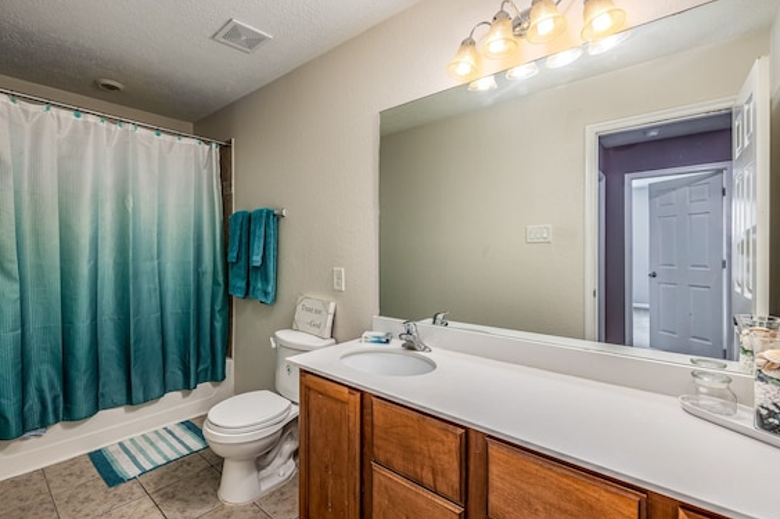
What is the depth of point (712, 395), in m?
1.00
